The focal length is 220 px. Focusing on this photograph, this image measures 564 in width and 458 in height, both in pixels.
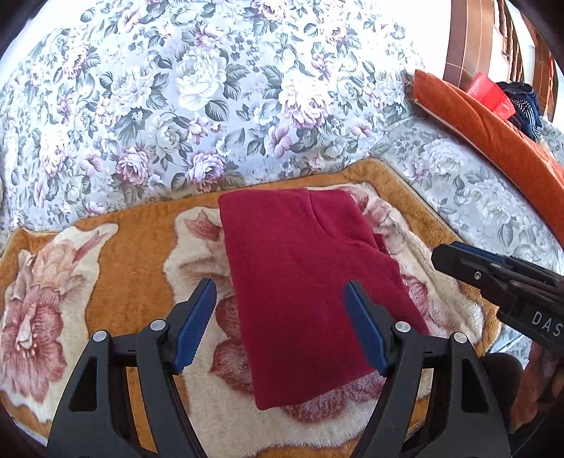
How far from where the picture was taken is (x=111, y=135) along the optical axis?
1.019ft

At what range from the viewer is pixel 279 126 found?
1.322 feet

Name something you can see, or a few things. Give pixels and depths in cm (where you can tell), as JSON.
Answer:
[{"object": "plush blanket", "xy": [134, 254], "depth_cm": 29.1}, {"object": "folded red garment", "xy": [303, 275], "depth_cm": 19.8}, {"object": "orange cushion", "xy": [494, 130]}]

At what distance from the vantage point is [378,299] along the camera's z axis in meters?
0.168

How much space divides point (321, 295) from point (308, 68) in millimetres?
454

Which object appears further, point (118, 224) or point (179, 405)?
point (118, 224)

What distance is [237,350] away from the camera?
199 millimetres

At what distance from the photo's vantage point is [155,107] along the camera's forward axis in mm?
324

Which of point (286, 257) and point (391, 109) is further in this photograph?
point (391, 109)

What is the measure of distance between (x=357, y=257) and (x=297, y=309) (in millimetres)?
82

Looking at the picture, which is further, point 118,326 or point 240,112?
point 240,112

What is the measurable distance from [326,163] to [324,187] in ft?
0.241

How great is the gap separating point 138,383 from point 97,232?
31.7cm

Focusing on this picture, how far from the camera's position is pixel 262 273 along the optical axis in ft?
0.673

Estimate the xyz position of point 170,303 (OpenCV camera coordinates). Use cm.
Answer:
(-13.5, 9.0, 23.5)

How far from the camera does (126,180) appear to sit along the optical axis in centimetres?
35.2

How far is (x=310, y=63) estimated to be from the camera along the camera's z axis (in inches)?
14.51

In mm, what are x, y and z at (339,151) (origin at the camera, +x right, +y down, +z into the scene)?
(136, -179, 455)
